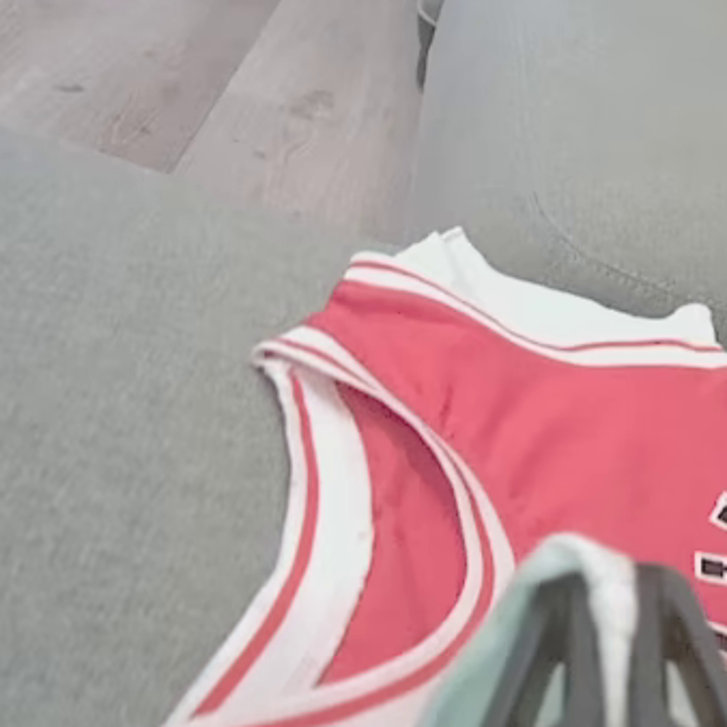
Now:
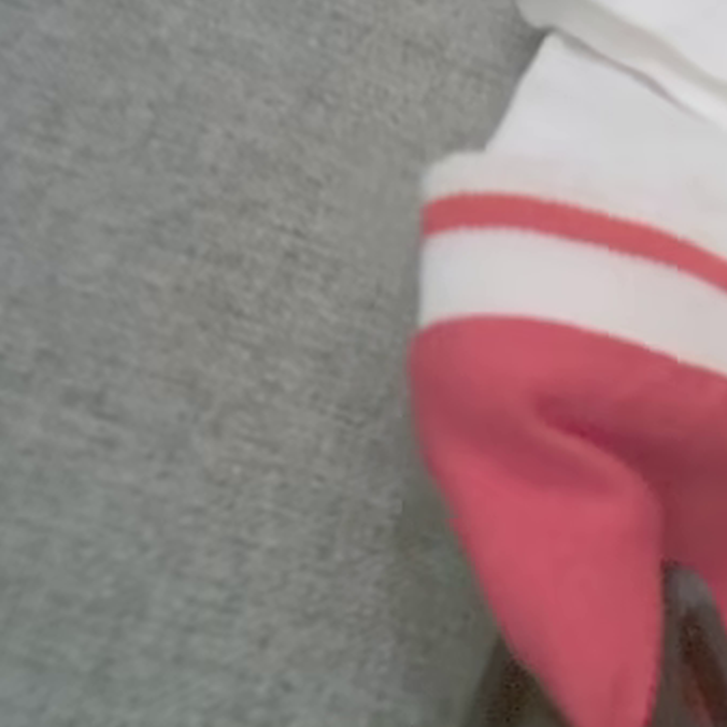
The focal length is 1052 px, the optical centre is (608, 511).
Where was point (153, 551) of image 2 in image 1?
out of view
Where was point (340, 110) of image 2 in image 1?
[149, 528]
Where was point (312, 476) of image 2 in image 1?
[145, 702]
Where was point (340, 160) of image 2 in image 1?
[150, 553]
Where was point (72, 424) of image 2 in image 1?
[29, 691]
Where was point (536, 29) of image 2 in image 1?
[256, 467]
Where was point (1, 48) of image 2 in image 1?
out of view
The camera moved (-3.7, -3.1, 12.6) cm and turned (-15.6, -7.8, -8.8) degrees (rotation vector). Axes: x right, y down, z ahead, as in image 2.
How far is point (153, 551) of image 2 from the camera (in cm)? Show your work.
Same point in image 1: out of view, so can't triangulate
Depth ≈ 9.2 cm
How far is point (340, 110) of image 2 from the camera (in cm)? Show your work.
Same point in image 1: (149, 528)
Lens distortion: small
Corrected for the turn = (149, 528) rotated by (15.6, 7.8, 8.8) degrees = (321, 182)
Shift in y = 182 − 110 = 72 px
Pixels from centre = 182 − 511 = -329 px
Depth = (focal length × move down − pixels from centre × move ahead) ÷ shift = (1052 × (-3.1) − (-329) × 12.6) ÷ 72 = (-3261.2 − (-4145.4)) ÷ 72 = 884.2 ÷ 72 = 12.3 cm
